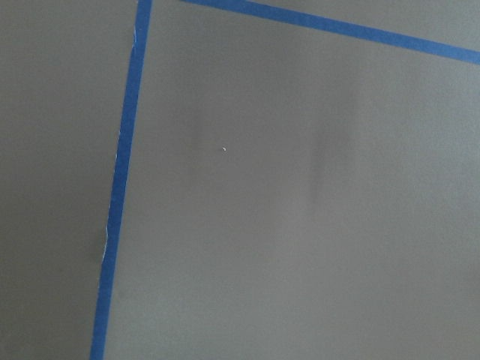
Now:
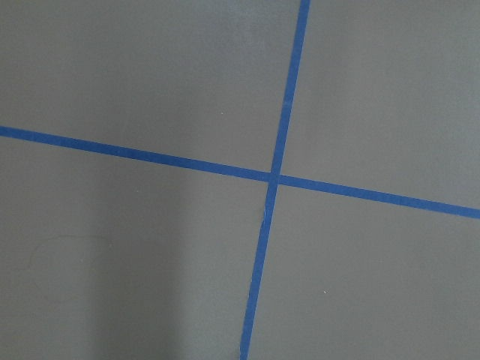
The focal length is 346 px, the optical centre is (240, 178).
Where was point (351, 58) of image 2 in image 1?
out of view
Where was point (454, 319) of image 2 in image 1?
[397, 187]
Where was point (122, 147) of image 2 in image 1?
out of view
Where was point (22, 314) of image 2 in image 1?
out of view
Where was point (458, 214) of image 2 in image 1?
[399, 48]
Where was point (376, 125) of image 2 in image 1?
out of view
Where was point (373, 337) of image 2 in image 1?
[292, 211]
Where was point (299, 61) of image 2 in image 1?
out of view
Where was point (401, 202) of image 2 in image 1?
[325, 29]
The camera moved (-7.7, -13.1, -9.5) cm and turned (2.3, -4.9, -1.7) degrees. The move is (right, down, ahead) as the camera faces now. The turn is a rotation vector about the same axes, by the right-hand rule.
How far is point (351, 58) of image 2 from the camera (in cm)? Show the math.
Same point in image 1: out of view, so can't triangulate
Depth by eye ≈ 36.2 cm
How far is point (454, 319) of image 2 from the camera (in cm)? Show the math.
Same point in image 1: (397, 187)
Lens distortion: small
Corrected for the turn = (397, 187) rotated by (-2.3, 4.9, 1.7) degrees = (434, 207)
Disparity in y = 207 - 319 = -112 px
Pixels from centre = 207 - 178 = 29 px
Depth = (focal length · move down - pixels from centre · move ahead) / disparity = (346 · (-13.1) - 29 · (-9.5)) / (-112) = (-4532.6 - (-275.5)) / (-112) = -4257.1 / (-112) = 38.0 cm
